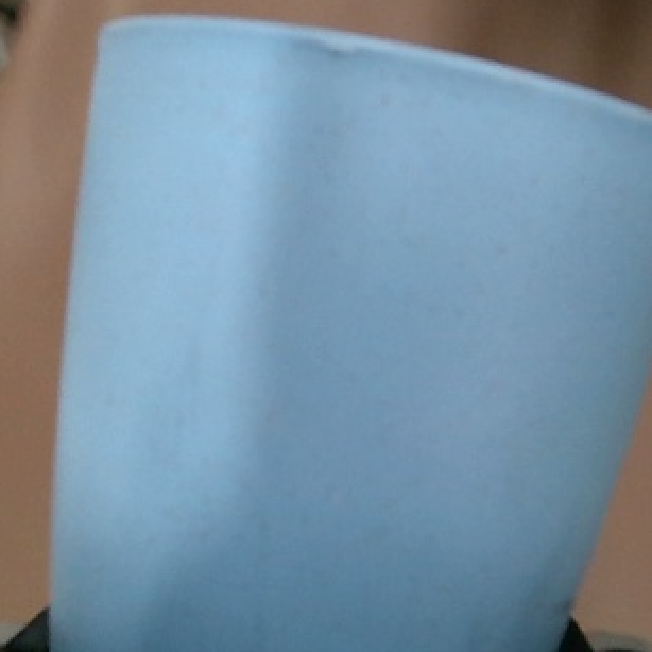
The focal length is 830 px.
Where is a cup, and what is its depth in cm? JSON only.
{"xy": [353, 408], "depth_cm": 8.0}
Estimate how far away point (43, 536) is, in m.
0.516
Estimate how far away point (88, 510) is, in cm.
9.2
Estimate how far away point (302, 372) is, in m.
0.079
